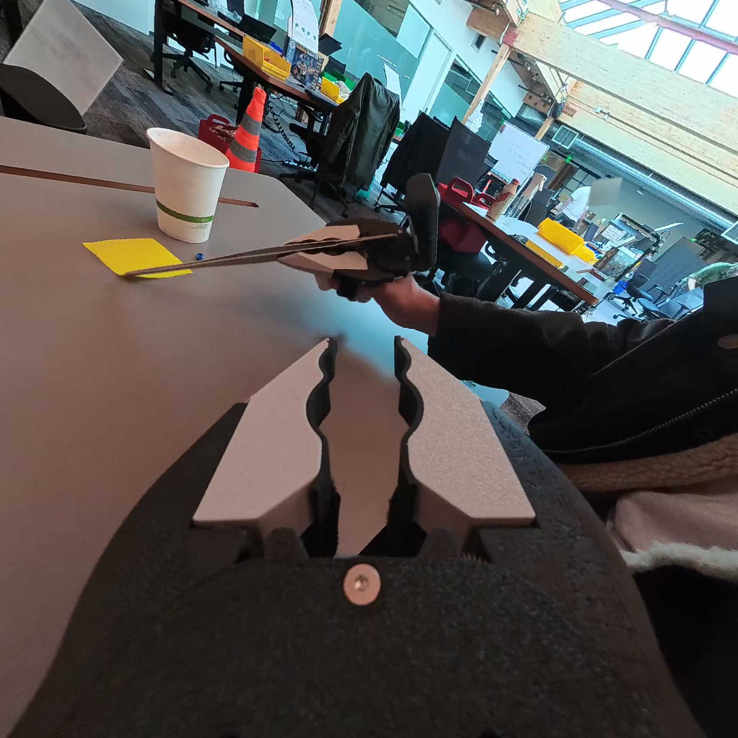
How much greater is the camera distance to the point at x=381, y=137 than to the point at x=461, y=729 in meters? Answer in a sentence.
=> Compared with the point at x=461, y=729, the point at x=381, y=137 is farther from the lens by 2.49 m.
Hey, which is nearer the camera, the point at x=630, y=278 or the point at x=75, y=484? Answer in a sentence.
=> Looking at the point at x=630, y=278 and the point at x=75, y=484, what sits nearer the lens is the point at x=75, y=484.
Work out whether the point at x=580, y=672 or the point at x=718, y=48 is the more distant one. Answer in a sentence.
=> Of the two, the point at x=580, y=672 and the point at x=718, y=48, the farther is the point at x=718, y=48.
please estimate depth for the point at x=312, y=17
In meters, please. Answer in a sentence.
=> The distance between the lens and the point at x=312, y=17 is 2.56 m.
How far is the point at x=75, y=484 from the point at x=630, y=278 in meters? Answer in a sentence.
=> The point at x=75, y=484 and the point at x=630, y=278 are 6.56 m apart.
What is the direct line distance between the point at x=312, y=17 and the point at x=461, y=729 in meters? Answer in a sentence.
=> The distance of the point at x=312, y=17 from the point at x=461, y=729 is about 3.91 m.
